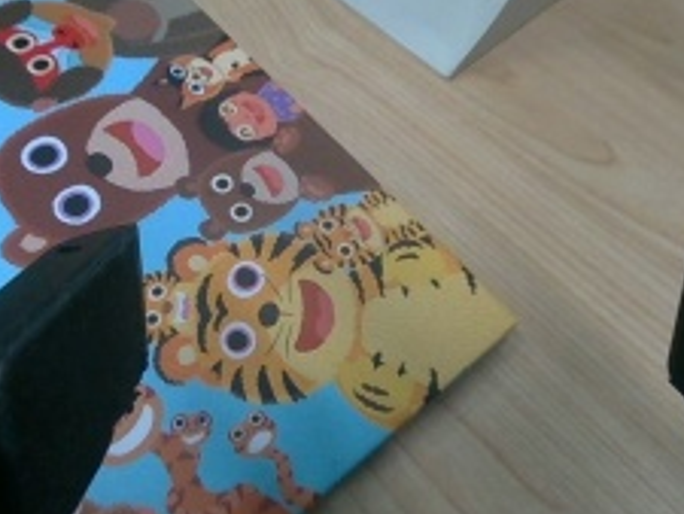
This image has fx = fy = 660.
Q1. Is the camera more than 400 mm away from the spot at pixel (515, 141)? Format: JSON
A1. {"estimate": false}

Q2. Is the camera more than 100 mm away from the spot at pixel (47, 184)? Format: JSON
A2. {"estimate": true}

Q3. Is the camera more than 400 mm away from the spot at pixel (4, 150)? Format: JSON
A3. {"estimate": false}

